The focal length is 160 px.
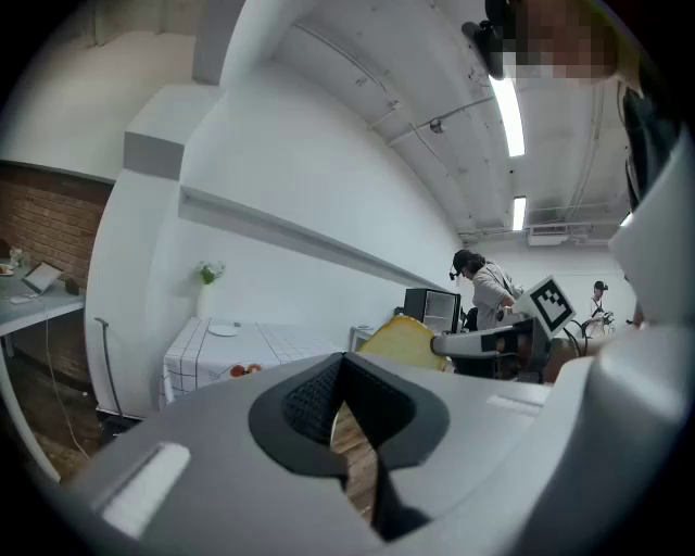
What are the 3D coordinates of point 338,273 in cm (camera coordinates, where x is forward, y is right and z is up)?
(148.5, -6.3, 2.2)

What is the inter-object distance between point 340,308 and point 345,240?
632 mm

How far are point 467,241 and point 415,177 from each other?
311.0 cm

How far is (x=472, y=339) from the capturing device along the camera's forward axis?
0.155 metres

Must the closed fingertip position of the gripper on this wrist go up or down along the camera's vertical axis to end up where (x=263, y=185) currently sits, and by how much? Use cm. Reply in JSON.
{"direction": "up", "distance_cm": 63.0}

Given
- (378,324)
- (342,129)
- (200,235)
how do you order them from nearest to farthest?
(200,235), (342,129), (378,324)

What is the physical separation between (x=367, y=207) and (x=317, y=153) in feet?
2.175

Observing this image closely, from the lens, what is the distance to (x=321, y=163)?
1.171 m

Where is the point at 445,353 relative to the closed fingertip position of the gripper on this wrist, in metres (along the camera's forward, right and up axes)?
(0.063, 0.116, -0.043)

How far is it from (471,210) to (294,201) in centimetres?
372.5

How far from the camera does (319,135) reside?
1140mm

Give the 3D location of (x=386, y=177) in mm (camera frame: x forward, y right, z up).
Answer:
(1710, 475, 1140)

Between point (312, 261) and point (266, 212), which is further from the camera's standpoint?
point (312, 261)

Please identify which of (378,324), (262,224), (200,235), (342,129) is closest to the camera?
(200,235)

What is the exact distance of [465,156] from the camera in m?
1.781

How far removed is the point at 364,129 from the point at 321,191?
1118mm

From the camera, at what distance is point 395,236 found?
1808mm

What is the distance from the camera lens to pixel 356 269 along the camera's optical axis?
1622 mm

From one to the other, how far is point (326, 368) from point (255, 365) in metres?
0.607

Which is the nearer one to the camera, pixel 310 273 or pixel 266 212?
pixel 266 212

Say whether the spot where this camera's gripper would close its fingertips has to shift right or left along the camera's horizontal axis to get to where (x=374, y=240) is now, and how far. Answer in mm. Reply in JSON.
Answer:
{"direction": "right", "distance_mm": 275}

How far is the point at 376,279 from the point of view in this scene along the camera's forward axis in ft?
5.959

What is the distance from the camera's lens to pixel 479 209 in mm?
2783

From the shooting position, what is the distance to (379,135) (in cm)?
165.5

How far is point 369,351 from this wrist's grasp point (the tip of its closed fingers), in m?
0.110

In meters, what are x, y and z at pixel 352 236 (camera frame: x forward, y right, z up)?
(1.385, 0.062, 0.339)

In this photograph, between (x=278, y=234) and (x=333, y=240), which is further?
(x=333, y=240)
